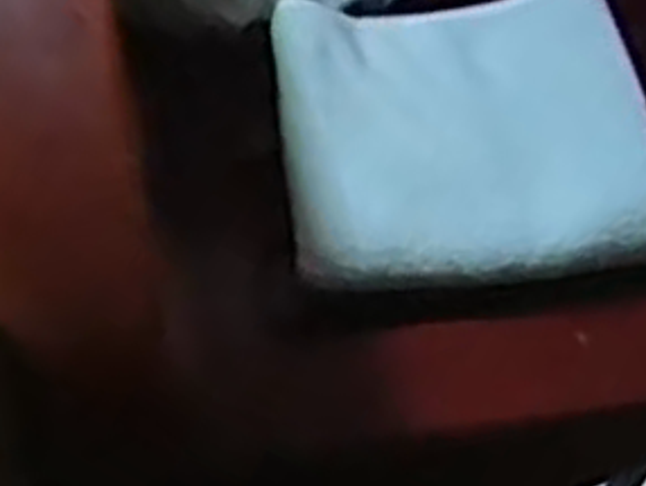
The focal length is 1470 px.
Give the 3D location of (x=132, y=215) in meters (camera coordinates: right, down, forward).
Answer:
(-0.065, -0.009, 0.500)

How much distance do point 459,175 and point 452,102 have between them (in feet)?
0.194

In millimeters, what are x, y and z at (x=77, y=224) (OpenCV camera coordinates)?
(-81, -6, 486)

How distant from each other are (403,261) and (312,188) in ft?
0.195

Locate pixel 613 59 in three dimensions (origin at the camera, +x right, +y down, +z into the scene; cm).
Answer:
(14.9, -9.4, 75.6)

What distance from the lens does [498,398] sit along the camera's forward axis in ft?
2.243

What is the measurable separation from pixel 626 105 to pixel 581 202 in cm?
7.8

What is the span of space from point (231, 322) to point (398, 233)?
3.46 inches

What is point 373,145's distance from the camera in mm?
725

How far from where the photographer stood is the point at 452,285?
0.686 metres

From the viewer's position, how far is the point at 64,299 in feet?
1.640

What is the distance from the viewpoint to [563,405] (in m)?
0.686

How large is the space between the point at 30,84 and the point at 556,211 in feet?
0.938

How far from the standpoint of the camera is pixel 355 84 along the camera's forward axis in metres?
0.752

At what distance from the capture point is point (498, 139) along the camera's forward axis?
72.8 centimetres

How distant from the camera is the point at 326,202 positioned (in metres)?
0.699

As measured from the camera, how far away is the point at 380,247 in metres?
0.680

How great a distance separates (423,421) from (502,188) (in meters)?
0.116
